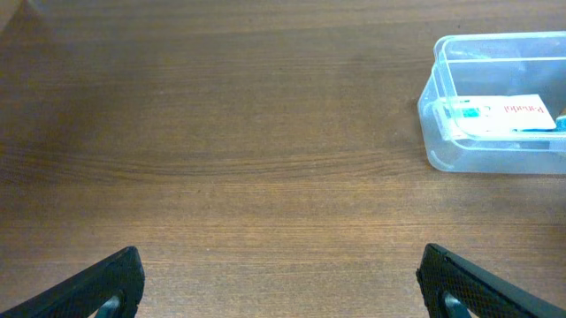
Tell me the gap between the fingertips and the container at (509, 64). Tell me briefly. I estimate 397 millimeters.
